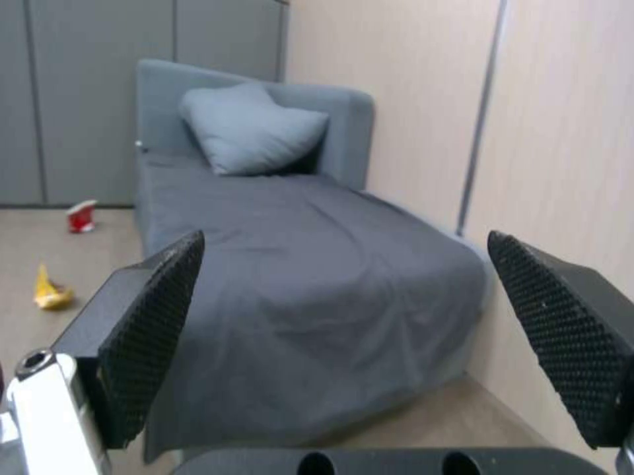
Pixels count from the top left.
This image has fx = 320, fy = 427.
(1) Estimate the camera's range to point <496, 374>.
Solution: The depth is 86.9 cm.
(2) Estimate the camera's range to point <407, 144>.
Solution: The depth is 109.8 cm.
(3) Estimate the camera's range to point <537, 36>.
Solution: The depth is 72.8 cm.
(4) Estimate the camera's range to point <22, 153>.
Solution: The depth is 144.2 cm.
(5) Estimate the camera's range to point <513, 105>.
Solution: The depth is 78.6 cm.
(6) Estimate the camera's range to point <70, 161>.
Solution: The depth is 153.4 cm.
